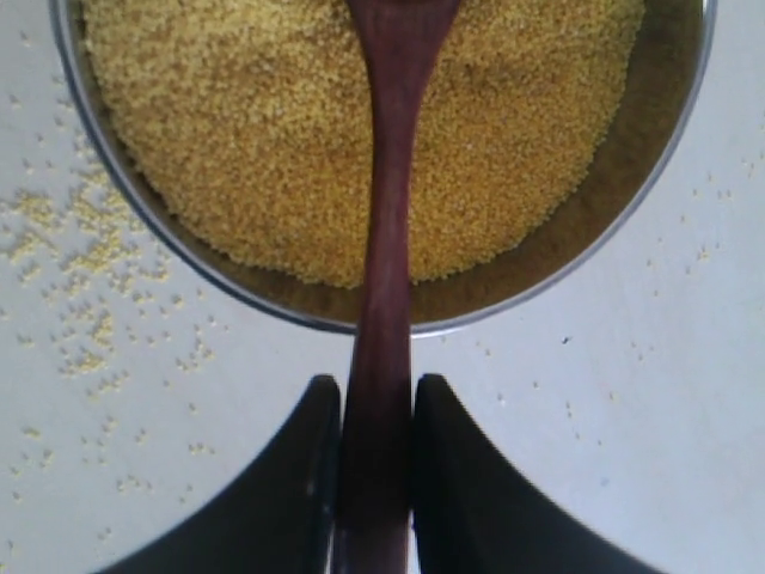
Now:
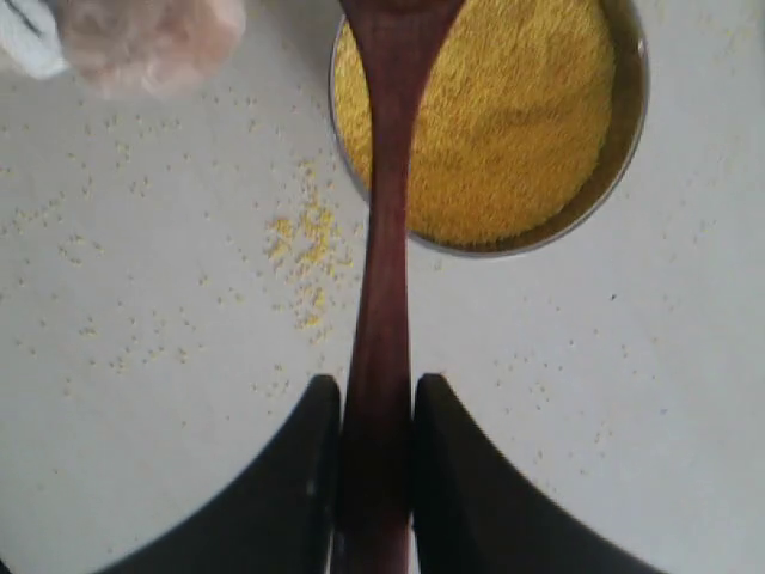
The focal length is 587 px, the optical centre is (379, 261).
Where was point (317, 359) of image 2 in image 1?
[100, 420]
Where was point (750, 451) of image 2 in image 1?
[691, 528]
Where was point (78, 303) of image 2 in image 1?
out of view
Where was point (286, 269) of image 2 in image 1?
[43, 280]
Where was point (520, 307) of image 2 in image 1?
[432, 352]
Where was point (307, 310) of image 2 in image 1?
[83, 346]
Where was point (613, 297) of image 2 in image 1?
[567, 339]
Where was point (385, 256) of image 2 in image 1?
moved
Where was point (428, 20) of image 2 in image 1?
moved
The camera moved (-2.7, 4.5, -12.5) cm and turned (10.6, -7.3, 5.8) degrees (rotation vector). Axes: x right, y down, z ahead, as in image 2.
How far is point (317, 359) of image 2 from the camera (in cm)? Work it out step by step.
Match in image 1: (100, 420)
Lens distortion: small
Corrected for the turn = (100, 420) rotated by (-10.6, 7.3, -5.8) degrees = (193, 558)
Shift in y = 558 - 359 = 199 px
Pixels from centre = 558 - 261 = 297 px
Depth = (focal length * move down - pixels from centre * move ahead) / shift = (587 * 4.5 - 297 * (-12.5)) / 199 = (2641.5 - (-3712.5)) / 199 = 6354 / 199 = 31.9 cm
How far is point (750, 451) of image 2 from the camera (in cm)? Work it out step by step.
Match in image 1: (691, 528)
Lens distortion: small
Corrected for the turn = (691, 528) rotated by (-10.6, 7.3, -5.8) degrees = (876, 660)
Shift in y = 660 - 451 = 209 px
Pixels from centre = 660 - 261 = 399 px
Depth = (focal length * move down - pixels from centre * move ahead) / shift = (587 * 4.5 - 399 * (-12.5)) / 209 = (2641.5 - (-4987.5)) / 209 = 7629 / 209 = 36.5 cm
